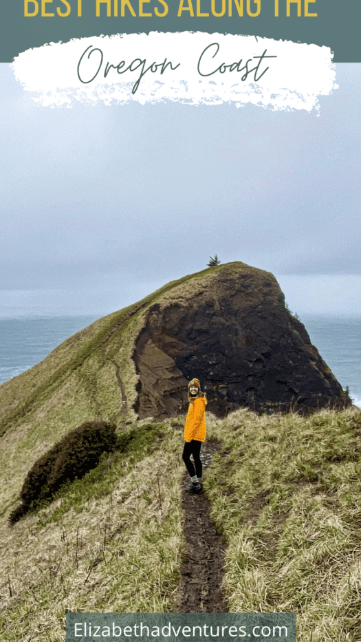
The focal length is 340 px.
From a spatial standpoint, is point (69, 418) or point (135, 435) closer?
point (135, 435)

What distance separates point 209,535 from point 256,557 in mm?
1581

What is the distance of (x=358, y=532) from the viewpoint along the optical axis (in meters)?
5.33

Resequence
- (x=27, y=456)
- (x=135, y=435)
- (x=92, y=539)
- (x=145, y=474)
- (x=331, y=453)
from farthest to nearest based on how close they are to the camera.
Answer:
1. (x=27, y=456)
2. (x=135, y=435)
3. (x=145, y=474)
4. (x=92, y=539)
5. (x=331, y=453)

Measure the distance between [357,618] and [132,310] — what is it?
40.7m

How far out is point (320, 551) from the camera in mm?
5332

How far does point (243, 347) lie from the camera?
1623 inches

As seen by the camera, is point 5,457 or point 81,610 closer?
point 81,610

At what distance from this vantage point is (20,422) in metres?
31.8

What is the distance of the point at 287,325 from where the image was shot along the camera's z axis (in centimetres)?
4484

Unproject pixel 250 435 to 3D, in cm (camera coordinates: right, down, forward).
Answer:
(233, 384, 1134)

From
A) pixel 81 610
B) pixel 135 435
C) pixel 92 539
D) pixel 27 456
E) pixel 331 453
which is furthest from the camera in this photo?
pixel 27 456

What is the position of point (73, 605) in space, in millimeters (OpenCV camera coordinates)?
(-1954, 5221, 6273)

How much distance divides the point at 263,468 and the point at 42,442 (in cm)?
2253

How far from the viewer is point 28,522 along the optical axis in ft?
45.5

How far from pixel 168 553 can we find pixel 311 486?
3.12 m

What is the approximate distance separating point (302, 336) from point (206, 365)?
54.4 feet

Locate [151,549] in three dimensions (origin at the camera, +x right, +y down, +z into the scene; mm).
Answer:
(-607, 4780, 7153)

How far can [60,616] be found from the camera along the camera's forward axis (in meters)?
6.25

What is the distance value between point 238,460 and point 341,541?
482 centimetres

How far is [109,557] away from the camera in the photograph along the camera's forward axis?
7.69 metres

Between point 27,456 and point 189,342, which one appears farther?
point 189,342

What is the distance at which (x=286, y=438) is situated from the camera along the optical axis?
31.0 ft
